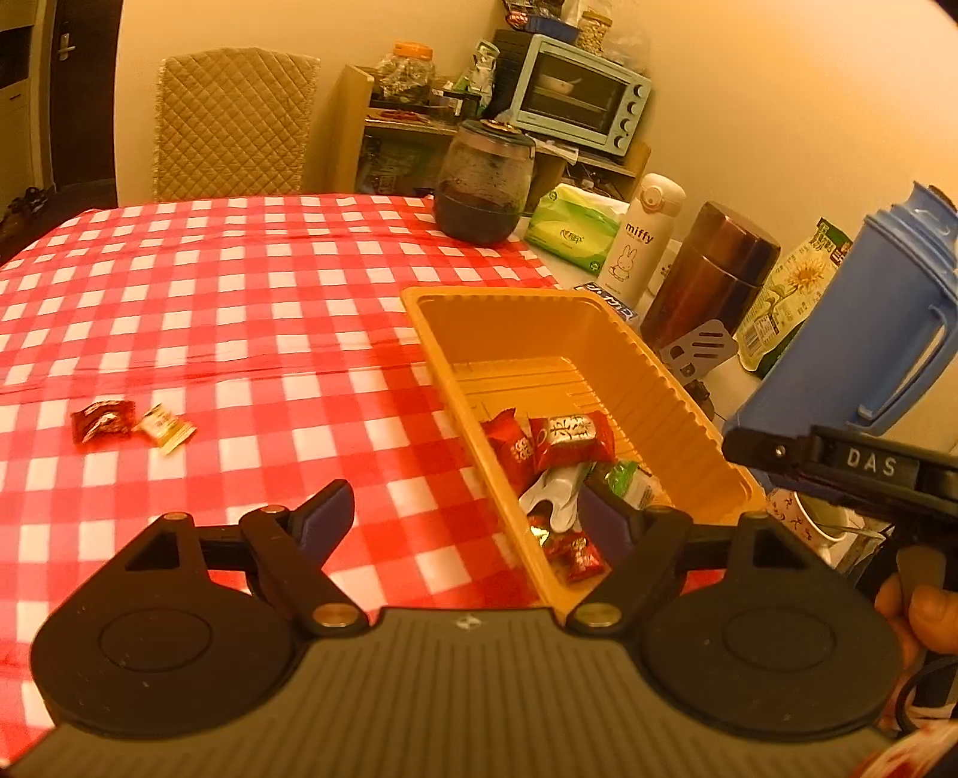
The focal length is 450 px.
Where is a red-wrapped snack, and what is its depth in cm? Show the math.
Location: (563, 441)
Edge pixels: (569, 415), (575, 464)
Apparent size = √((575 - 569)² + (464 - 415)²) = 49 px
Physical size ≈ 3.4 cm
Depth = focal length · physical size / apparent size = 450 · 3.4 / 49 = 31.2 cm
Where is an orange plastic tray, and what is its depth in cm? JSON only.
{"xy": [537, 352], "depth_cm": 43.8}
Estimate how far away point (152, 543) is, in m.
0.074
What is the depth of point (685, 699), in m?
0.039
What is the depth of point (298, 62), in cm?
86.6
